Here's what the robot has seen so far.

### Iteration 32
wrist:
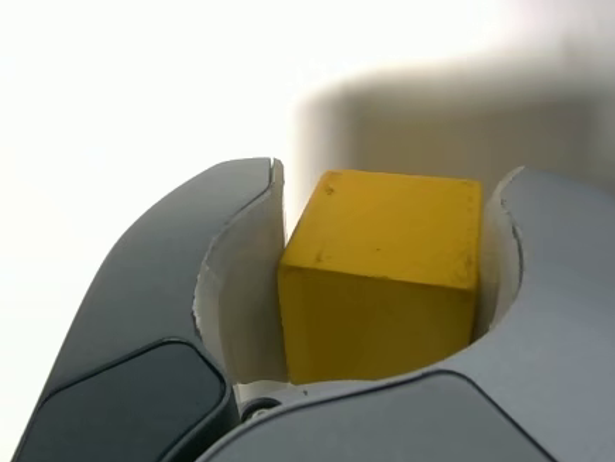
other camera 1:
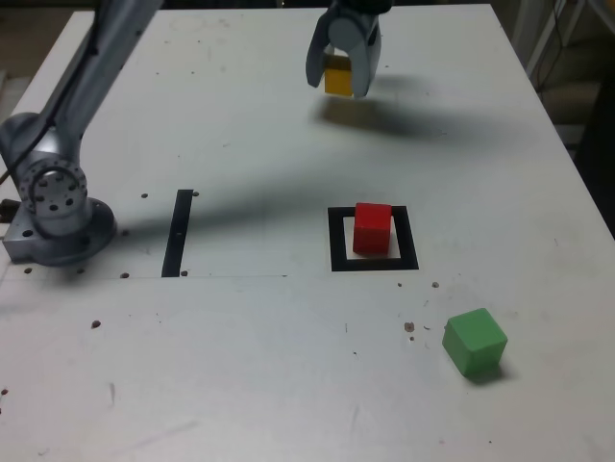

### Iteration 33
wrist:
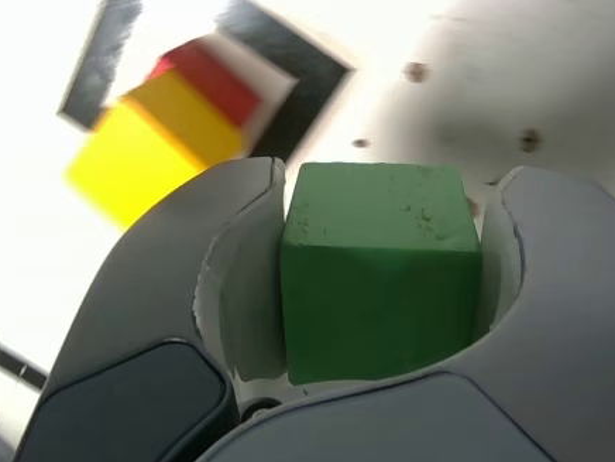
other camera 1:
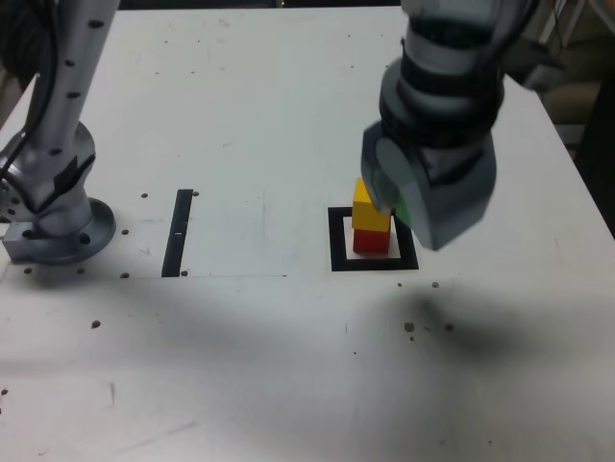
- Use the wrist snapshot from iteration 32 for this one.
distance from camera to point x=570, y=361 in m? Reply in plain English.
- Estimated at 0.063 meters.
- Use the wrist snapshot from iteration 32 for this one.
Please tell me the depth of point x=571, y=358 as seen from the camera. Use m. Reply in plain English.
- I'd say 0.063 meters.
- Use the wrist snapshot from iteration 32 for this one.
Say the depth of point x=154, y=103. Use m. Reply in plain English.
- It's roughly 0.184 meters from the lens.
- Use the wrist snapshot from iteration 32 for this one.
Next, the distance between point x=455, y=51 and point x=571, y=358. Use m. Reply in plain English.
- Close to 0.106 meters.
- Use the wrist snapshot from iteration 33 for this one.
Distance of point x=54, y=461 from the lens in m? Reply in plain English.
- It's roughly 0.061 meters from the lens.
